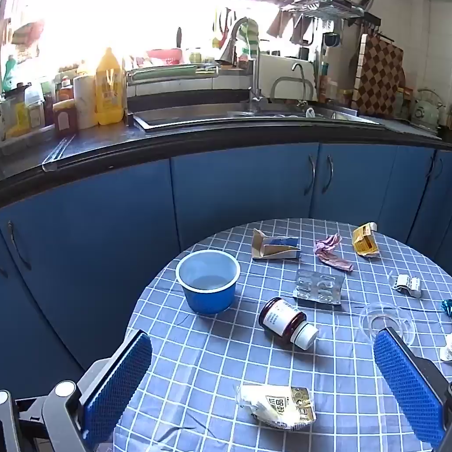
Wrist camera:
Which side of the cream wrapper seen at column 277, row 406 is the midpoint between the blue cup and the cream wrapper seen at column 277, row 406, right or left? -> left
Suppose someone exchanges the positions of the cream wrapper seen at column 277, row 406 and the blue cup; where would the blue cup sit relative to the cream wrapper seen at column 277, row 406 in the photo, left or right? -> right
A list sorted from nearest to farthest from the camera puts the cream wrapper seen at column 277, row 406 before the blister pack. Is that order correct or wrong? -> correct
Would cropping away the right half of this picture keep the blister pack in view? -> no
